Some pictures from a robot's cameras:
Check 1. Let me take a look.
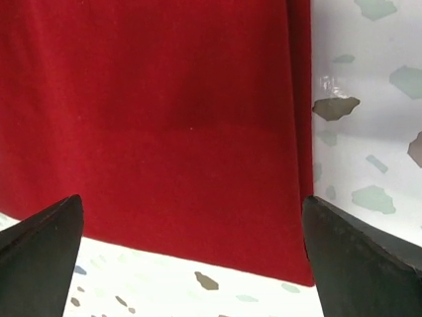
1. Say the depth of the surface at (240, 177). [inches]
7.4 inches.
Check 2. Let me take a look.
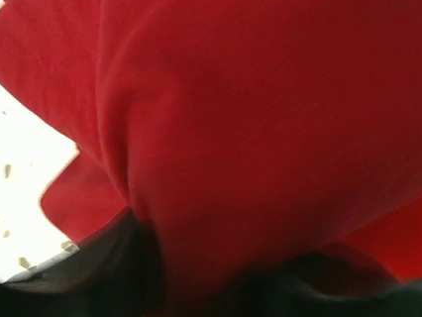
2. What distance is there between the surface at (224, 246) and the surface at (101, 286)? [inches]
1.7 inches.
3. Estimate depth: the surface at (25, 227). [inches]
16.3 inches.
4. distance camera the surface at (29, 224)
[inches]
16.2 inches.
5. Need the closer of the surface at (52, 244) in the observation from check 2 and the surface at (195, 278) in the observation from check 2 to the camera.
The surface at (195, 278) in the observation from check 2.
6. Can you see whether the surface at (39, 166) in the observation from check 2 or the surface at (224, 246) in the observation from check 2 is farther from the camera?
The surface at (39, 166) in the observation from check 2.
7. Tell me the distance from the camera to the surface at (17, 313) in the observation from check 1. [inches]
3.6 inches.
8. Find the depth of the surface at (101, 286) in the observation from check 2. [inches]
2.5 inches.
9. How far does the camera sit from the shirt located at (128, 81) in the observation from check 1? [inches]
7.2 inches.
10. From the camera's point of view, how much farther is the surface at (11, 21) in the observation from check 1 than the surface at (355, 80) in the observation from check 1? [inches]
1.3 inches.
